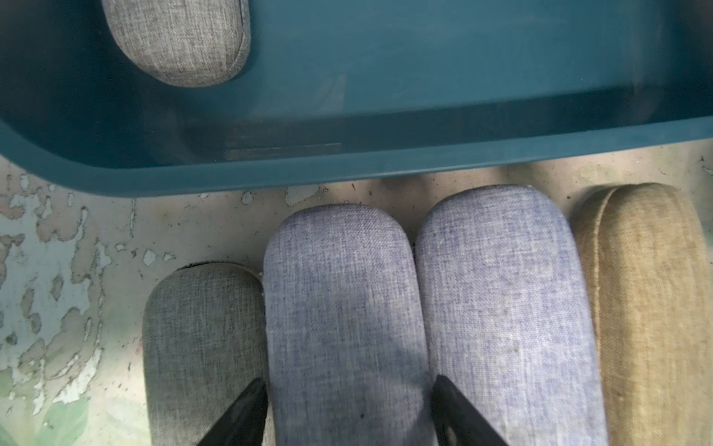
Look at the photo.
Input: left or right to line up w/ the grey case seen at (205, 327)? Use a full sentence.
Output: Compared with the jaws, the grey case seen at (205, 327) is off to the left.
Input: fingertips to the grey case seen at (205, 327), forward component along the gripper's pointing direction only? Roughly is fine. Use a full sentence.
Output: Depth-wise, along the approach, the grey case seen at (205, 327) lies in front of the fingers by 2 cm.
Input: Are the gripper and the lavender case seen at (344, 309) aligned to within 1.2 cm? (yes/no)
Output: No.
